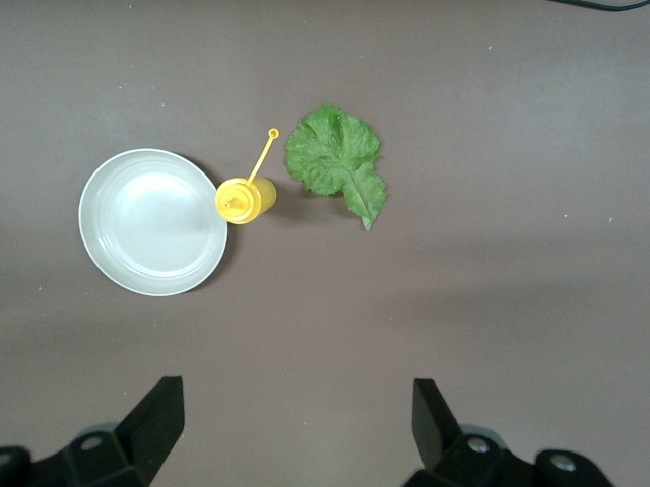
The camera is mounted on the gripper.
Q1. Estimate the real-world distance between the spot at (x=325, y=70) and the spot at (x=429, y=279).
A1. Approximately 318 mm

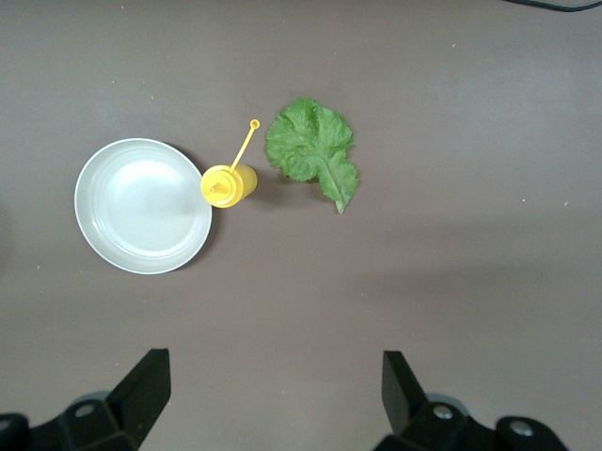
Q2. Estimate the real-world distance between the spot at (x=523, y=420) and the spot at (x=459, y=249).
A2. Approximately 497 mm

